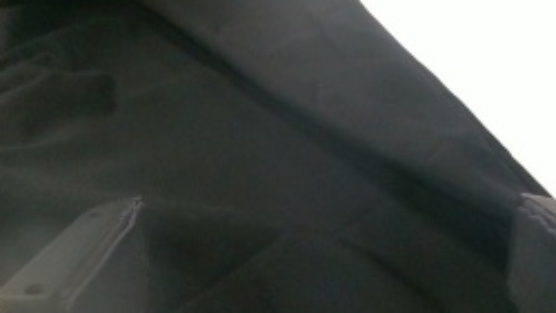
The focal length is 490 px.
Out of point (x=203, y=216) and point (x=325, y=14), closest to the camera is point (x=203, y=216).
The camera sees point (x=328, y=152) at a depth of 18.5 cm.
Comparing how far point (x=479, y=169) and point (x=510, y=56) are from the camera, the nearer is point (x=479, y=169).
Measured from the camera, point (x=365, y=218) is 16.3 cm away.
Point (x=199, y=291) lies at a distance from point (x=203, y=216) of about 2.9 cm.
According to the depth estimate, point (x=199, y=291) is 14.8 cm from the camera.
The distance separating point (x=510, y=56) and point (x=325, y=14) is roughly 8.6 cm.
